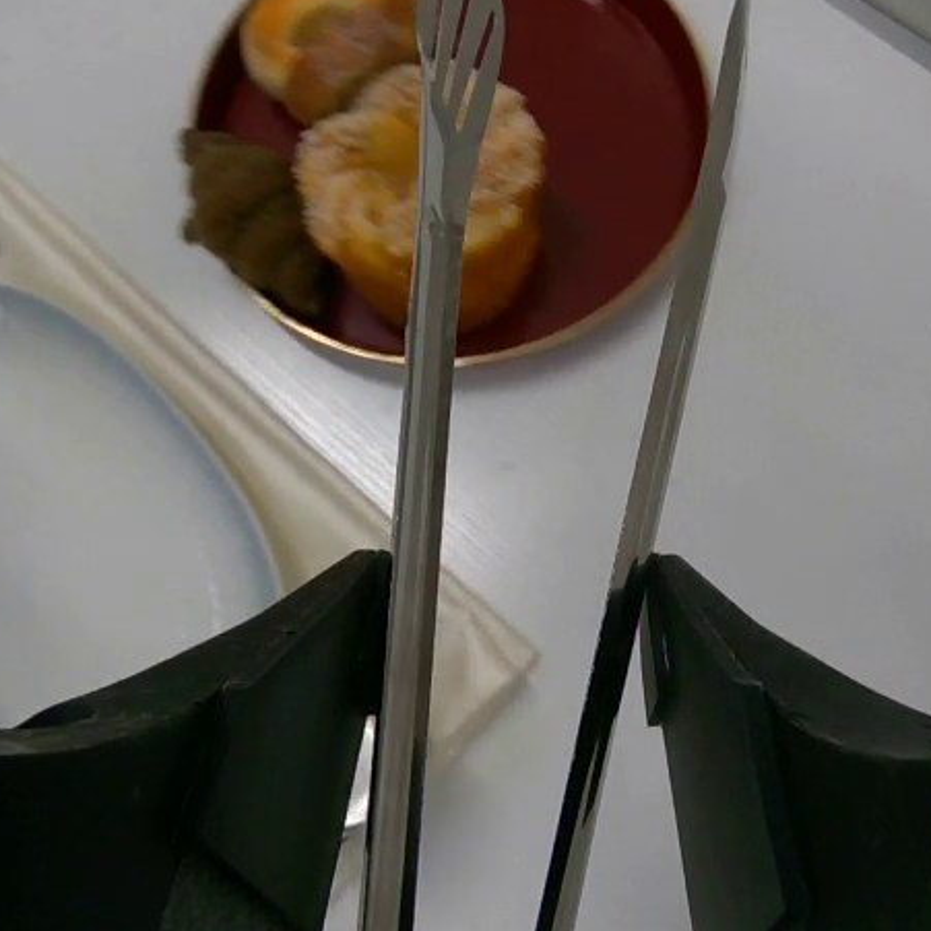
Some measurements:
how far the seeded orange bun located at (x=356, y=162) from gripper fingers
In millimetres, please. About 309 mm.
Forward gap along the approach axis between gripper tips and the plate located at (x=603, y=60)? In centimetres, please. About 42.7 cm.
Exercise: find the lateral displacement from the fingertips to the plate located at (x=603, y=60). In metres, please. 0.038 m right.
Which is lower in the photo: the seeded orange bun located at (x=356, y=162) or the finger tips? The finger tips.
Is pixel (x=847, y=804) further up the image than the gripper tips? No.
